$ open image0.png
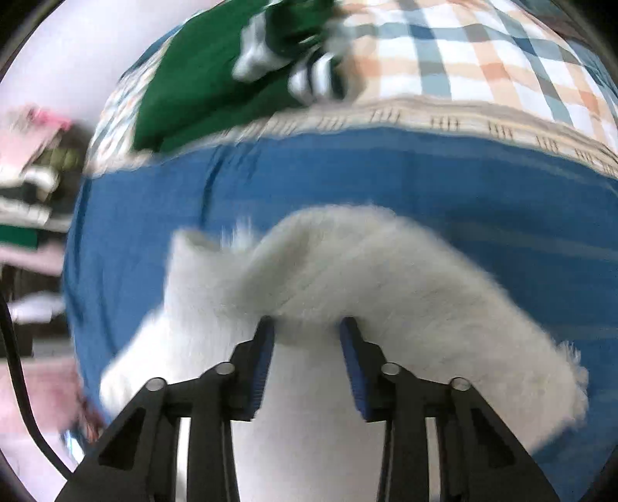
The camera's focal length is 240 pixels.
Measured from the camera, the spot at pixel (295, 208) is 17.5 cm away.
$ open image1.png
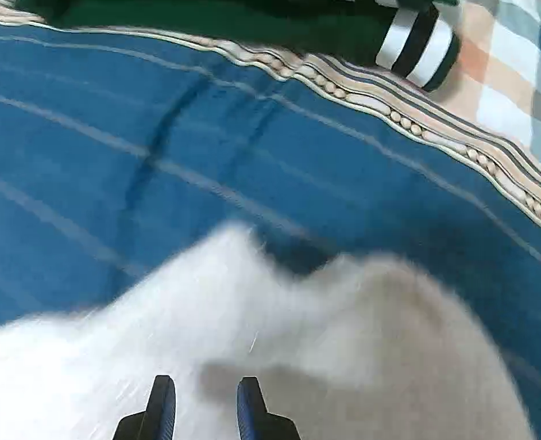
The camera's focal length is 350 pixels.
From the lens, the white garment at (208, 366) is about 15.5 cm away.
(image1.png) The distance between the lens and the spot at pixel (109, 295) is 16.6 cm.
